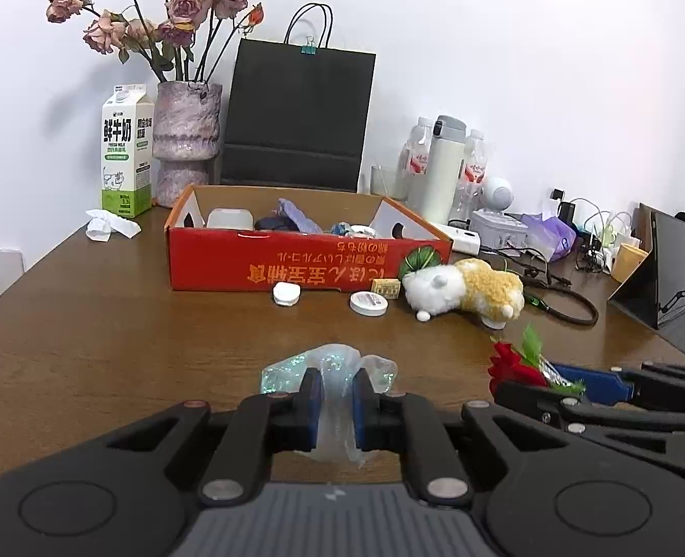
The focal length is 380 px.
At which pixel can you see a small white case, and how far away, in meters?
(287,294), 0.395 meters

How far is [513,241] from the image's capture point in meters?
0.68

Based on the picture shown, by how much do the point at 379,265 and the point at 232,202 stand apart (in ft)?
0.91

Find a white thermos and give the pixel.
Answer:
(441, 171)

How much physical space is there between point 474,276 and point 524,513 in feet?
1.24

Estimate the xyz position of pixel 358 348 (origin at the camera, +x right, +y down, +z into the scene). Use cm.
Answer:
(1.5, 6.3, 34.4)

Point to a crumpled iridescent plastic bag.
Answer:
(330, 368)

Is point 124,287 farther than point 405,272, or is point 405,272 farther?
point 405,272

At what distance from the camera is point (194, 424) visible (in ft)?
0.26

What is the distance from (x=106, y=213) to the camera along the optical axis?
0.52 metres

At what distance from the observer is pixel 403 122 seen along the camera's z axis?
771mm

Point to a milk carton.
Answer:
(126,150)

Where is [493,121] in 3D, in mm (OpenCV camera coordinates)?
(351, -364, 790)

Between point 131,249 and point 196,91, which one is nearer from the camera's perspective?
point 131,249

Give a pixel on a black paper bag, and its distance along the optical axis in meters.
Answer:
[297, 119], 0.638 meters

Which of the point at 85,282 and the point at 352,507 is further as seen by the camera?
the point at 85,282

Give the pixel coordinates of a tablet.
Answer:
(669, 273)

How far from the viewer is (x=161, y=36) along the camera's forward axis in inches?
18.25

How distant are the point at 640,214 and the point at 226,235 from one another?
121.4 cm

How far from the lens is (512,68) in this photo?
0.74 metres

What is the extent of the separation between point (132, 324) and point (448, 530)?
1.120 ft

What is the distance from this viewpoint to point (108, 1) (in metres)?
0.54

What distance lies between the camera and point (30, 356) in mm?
242
